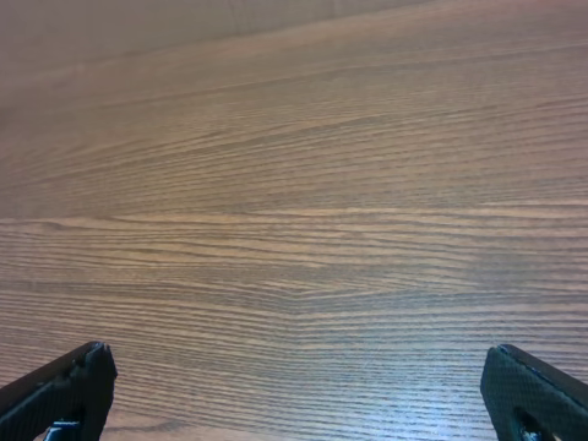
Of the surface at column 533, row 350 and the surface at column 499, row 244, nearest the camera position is the surface at column 533, row 350.
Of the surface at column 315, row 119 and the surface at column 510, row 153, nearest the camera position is the surface at column 510, row 153.
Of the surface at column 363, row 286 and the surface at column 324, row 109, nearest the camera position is the surface at column 363, row 286.
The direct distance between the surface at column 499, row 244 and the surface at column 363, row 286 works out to 9.2 cm.
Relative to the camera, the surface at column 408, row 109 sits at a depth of 37.5 cm.
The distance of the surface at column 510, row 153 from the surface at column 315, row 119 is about 18.2 cm.
